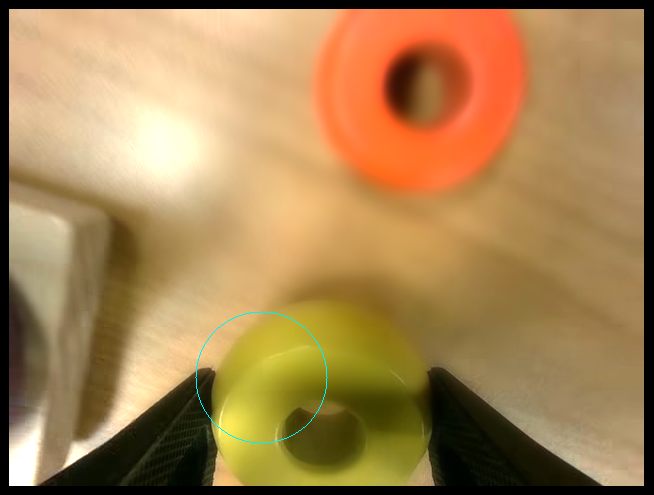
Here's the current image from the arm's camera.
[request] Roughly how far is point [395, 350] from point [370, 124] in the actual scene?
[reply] 47 mm
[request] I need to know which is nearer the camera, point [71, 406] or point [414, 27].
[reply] point [414, 27]
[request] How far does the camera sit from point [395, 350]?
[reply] 83 mm
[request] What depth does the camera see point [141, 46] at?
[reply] 93 mm
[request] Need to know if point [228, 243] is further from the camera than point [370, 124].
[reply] yes
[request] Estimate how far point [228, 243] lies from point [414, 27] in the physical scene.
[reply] 66 mm
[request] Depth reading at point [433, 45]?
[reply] 73 mm
